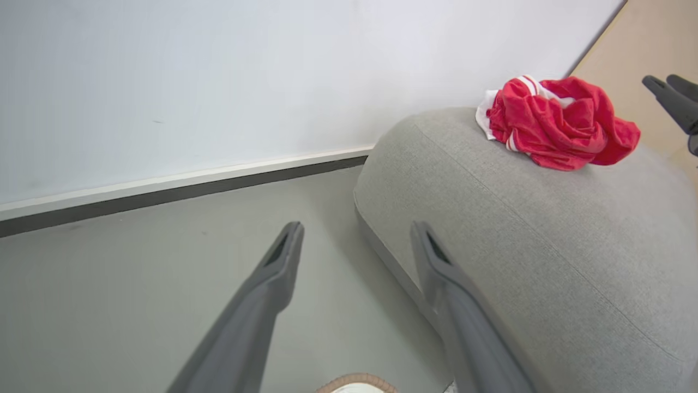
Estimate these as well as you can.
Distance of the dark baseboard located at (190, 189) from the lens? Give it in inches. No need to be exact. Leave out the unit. 23
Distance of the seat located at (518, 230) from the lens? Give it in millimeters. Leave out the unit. 363
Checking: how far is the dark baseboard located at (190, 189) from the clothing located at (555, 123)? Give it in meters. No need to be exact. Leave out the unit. 0.71
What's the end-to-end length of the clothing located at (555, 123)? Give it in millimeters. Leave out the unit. 218
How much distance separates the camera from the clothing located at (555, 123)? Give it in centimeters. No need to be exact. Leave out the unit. 40
